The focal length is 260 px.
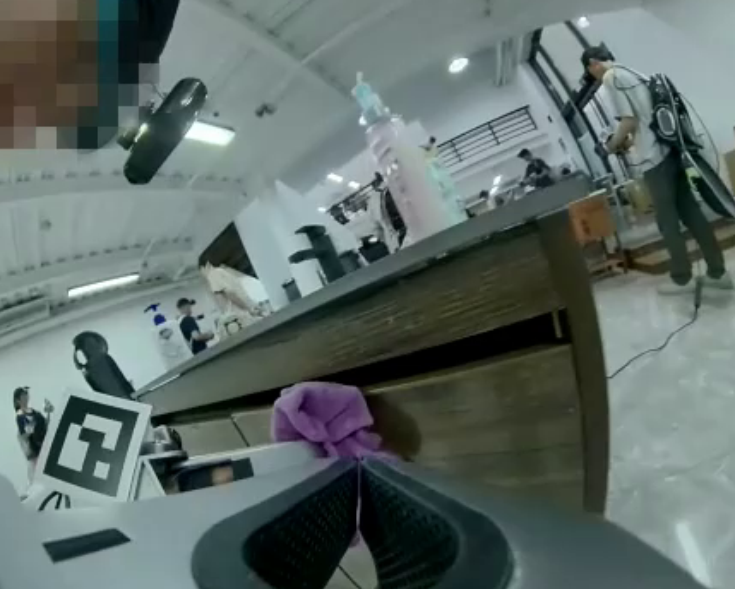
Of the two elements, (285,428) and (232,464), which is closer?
(232,464)

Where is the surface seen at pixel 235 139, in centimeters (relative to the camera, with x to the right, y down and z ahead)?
(-145.3, -179.7, 257.0)

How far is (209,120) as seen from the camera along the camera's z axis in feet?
6.88

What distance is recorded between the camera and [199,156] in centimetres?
250.2

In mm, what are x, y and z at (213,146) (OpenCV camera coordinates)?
(-1679, -1706, 2481)

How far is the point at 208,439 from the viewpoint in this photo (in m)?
0.34

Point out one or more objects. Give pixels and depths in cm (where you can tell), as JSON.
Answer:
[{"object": "cloth", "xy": [322, 415], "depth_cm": 17.9}, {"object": "door", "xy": [495, 408], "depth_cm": 16.3}, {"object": "spray bottle", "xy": [394, 160]}]

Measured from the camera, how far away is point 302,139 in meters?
3.15

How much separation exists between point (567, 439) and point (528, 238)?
0.471 ft

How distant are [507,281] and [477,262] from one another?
2.2cm

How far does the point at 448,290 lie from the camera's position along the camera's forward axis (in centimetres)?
16.5

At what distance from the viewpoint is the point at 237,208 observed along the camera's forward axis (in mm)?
3711

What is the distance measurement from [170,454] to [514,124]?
804.2 cm

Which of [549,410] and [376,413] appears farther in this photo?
[376,413]

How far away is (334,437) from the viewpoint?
176 millimetres

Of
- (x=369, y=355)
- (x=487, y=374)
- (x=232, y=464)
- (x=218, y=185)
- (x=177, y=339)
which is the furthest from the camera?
(x=218, y=185)

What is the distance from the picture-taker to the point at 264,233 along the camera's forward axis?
380.6 centimetres

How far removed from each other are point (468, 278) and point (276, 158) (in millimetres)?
3864
